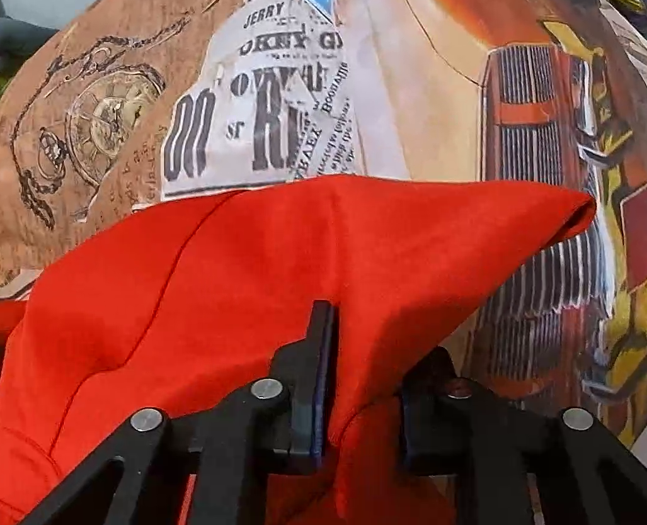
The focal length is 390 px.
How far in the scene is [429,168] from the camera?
0.189 metres

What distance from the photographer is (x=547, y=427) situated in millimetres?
68

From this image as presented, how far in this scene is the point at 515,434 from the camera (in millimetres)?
65

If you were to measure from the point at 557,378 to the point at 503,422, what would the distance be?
2.99 inches

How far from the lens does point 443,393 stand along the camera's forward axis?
79 millimetres

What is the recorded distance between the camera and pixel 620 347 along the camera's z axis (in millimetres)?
118

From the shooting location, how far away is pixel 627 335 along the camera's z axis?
119 mm

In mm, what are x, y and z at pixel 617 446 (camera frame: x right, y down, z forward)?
(56, 38, 53)

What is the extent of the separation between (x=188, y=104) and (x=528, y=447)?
24.6 centimetres

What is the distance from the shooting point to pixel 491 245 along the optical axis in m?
0.100

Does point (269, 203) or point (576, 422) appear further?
point (269, 203)

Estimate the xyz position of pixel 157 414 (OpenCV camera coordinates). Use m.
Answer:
(-0.037, 0.034, 0.075)

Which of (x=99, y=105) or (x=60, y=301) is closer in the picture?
(x=60, y=301)

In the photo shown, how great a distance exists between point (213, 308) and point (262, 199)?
48 mm

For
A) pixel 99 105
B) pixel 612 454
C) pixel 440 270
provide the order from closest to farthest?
pixel 612 454
pixel 440 270
pixel 99 105

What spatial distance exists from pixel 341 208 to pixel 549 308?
3.70 inches

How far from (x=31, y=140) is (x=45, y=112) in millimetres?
35

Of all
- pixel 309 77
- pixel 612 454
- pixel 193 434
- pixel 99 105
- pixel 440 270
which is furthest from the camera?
pixel 99 105

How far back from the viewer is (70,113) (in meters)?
0.329

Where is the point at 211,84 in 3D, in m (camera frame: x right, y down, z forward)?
(-0.073, -0.111, 0.221)

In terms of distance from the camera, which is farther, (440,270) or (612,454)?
(440,270)

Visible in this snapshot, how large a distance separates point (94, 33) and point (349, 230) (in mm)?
450

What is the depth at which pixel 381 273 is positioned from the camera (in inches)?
4.19
